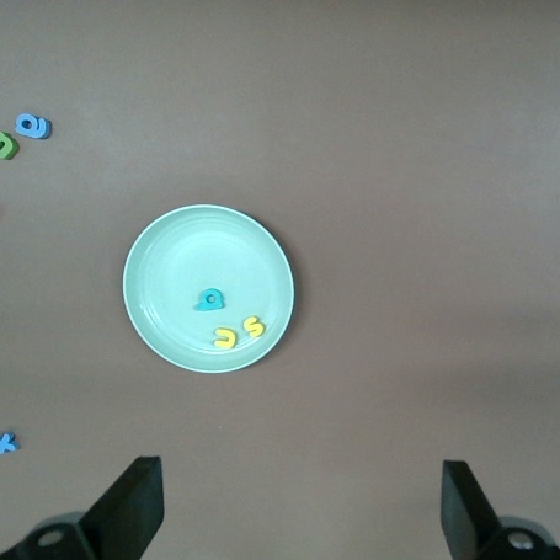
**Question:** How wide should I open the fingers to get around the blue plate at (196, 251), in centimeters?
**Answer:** About 19.8 cm

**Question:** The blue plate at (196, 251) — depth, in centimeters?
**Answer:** About 56.3 cm

